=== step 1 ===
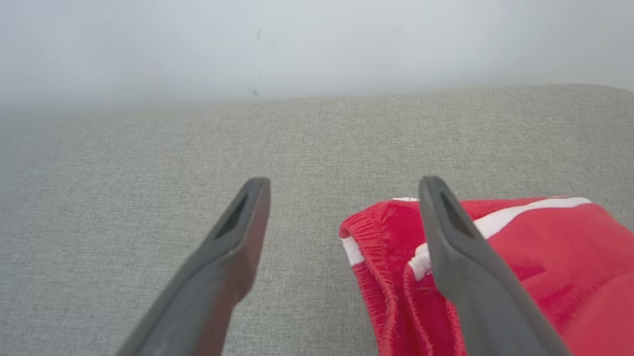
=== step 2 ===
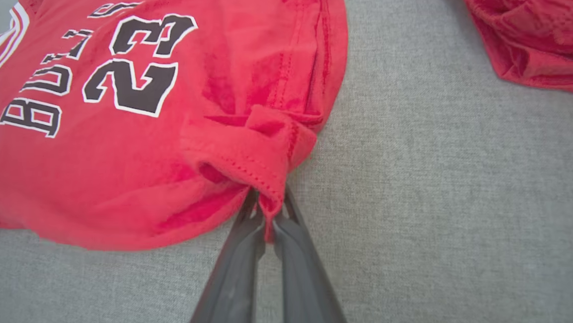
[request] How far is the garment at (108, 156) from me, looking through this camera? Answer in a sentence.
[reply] The picture puts the garment at (108, 156) at a depth of 14.8 cm.
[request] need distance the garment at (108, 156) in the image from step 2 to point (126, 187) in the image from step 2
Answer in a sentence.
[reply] The segment joining the garment at (108, 156) in the image from step 2 and point (126, 187) in the image from step 2 has a length of 2.7 cm.
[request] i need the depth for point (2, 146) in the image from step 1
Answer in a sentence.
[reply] Measured from the camera, point (2, 146) in the image from step 1 is 38.0 cm away.
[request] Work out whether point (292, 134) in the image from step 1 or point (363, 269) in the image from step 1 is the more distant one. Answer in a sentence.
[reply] As for point (292, 134) in the image from step 1 and point (363, 269) in the image from step 1, the farther away is point (292, 134) in the image from step 1.
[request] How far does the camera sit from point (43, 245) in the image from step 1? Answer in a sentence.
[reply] From where the picture was taken, point (43, 245) in the image from step 1 is about 28.5 cm away.
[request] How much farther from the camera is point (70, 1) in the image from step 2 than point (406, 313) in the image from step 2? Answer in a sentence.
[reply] Point (70, 1) in the image from step 2 sits deeper in the scene than point (406, 313) in the image from step 2, by 13.6 cm.
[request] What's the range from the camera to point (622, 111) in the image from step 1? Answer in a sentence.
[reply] The estimated depth of point (622, 111) in the image from step 1 from the camera is 31.8 cm.
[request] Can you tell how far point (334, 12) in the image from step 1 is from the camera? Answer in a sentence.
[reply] Measured from the camera, point (334, 12) in the image from step 1 is 43.6 cm away.
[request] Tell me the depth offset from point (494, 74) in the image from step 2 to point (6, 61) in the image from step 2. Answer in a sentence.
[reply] Measured from the camera, point (6, 61) in the image from step 2 sits behind point (494, 74) in the image from step 2 by 7.9 cm.
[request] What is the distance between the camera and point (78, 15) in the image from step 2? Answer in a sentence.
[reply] Looking through the camera, point (78, 15) in the image from step 2 is about 22.5 cm away.
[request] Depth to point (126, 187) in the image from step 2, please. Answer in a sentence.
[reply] The camera is separated from point (126, 187) in the image from step 2 by 13.9 cm.
